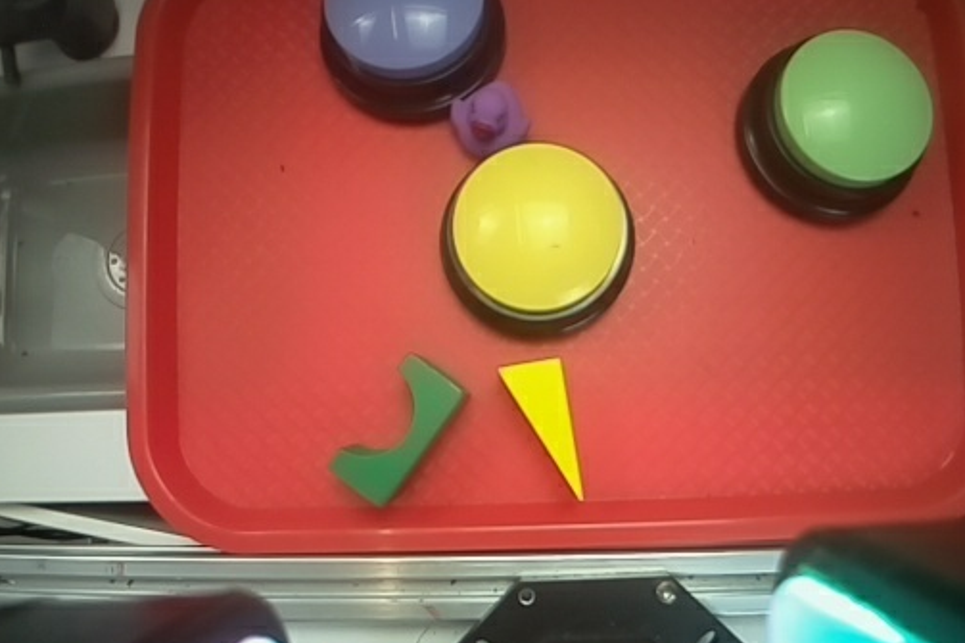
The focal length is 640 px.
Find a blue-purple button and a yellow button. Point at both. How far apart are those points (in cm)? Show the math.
Blue-purple button: at (413, 10), depth ≈ 26.1 cm
Yellow button: at (536, 227), depth ≈ 26.0 cm
Gap in the image plane ≈ 10.8 cm
Depth gap = 26.1 - 26.0 = 0.1 cm
Distance = √(gap in the image plane² + depth gap²) = √(10.8² + 0.1²) = 10.8 cm
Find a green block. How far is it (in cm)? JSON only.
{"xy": [413, 448], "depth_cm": 26.3}
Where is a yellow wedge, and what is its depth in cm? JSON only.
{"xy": [543, 419], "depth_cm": 26.2}
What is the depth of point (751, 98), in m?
0.286
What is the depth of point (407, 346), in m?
0.291
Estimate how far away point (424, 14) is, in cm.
26.2
